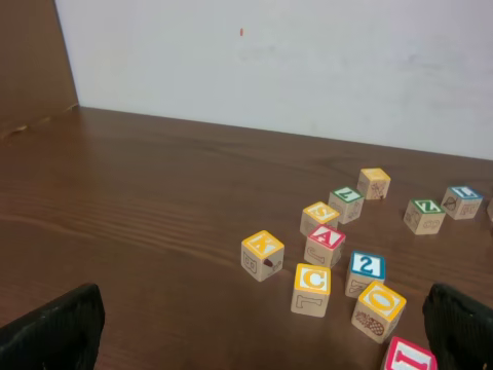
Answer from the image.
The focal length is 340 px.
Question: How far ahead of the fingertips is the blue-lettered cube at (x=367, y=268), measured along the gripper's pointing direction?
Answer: Along the tool axis, the blue-lettered cube at (x=367, y=268) sits beyond the tool tip by 16.0 centimetres.

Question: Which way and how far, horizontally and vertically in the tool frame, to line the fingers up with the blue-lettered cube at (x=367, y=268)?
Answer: To line the gripper up with the blue-lettered cube at (x=367, y=268) in its own frame, it should move 9.3 centimetres right and 12.2 centimetres down.

